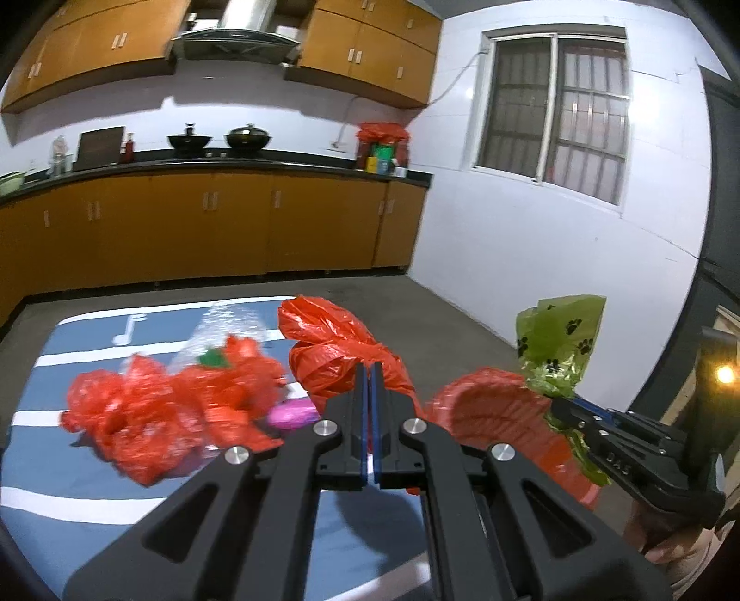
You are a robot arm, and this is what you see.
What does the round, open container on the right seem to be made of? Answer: Red plastic
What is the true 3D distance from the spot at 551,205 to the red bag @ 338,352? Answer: 5.4 feet
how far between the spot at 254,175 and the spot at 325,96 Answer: 3.5 feet
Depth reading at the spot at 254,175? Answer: 4.7 feet
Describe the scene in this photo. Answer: A black gripper reaches over a blue and white striped surface strewn with crumpled plastic bags, mostly red. A second gripper on the right holds a green bag near a red basket. Behind them is a kitchen with brown cabinets, a dark countertop and a window in a white wall.
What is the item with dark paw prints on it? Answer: It is a green plastic bag.
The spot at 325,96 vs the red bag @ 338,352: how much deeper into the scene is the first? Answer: 5.6 feet
